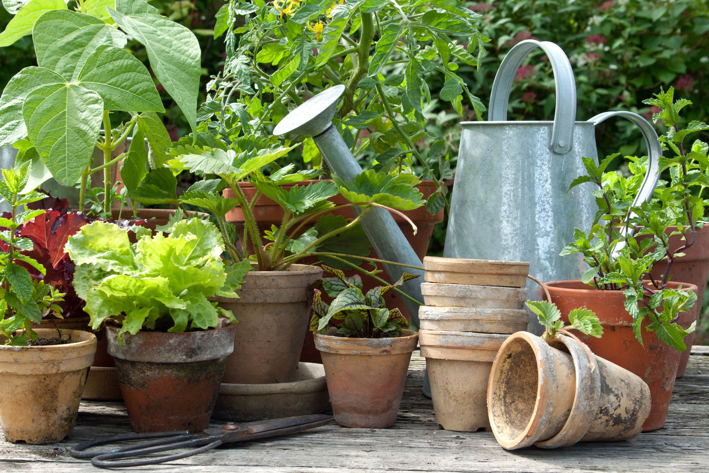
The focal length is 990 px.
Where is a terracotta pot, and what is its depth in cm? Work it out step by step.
Position in the image: (417, 240)
Endpoints: (227, 215), (427, 249)
Span in the image = √((427 - 227)² + (249 - 215)²) = 203 px
Physical span ≈ 27.6 cm
Depth = focal length · physical span / span in the image = 990 · 27.6 / 203 = 134.6 cm
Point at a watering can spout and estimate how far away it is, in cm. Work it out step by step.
Position in the image: (347, 170)
Endpoints: (307, 100), (417, 326)
Span in the image = √((417 - 307)² + (326 - 100)²) = 251 px
Physical span ≈ 31.2 cm
Depth = focal length · physical span / span in the image = 990 · 31.2 / 251 = 123.1 cm
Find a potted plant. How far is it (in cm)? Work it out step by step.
Position in the image: (631, 266)
Endpoints: (645, 428), (656, 96)
Span in the image = √((656 - 645)² + (428 - 96)²) = 332 px
Physical span ≈ 38.2 cm
Depth = focal length · physical span / span in the image = 990 · 38.2 / 332 = 113.9 cm
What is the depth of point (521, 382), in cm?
112.5
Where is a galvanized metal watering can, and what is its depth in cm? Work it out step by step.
Position in the image: (530, 178)
Endpoints: (500, 259), (569, 63)
Span in the image = √((569 - 500)² + (259 - 63)²) = 208 px
Physical span ≈ 25.9 cm
Depth = focal length · physical span / span in the image = 990 · 25.9 / 208 = 123.3 cm
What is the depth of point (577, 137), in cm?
124.4
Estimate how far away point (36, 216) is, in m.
1.123
